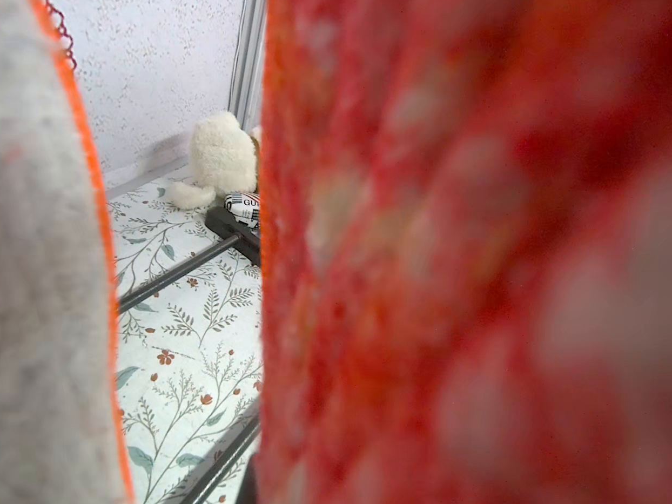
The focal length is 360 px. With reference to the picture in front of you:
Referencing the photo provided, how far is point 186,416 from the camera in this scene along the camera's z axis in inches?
12.14

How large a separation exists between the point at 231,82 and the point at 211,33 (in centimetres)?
10.1

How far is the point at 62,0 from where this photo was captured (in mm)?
352

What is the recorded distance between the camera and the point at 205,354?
0.359 m

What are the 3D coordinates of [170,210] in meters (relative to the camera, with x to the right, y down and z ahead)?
(-0.245, -0.057, 0.508)

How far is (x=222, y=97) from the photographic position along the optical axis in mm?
653

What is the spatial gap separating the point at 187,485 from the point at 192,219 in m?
0.339

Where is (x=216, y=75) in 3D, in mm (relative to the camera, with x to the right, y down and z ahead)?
(-209, -286, 614)

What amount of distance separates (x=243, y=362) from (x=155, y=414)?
9.5cm

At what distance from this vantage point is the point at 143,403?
0.301 metres

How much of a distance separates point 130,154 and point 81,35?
165 mm

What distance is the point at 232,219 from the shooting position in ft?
1.666

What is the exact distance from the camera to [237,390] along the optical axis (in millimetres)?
343

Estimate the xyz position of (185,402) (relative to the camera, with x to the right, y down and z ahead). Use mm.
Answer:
(-141, 131, 316)

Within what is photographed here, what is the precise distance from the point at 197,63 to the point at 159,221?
254mm

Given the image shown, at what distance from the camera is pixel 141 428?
0.287 meters

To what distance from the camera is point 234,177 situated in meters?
0.550
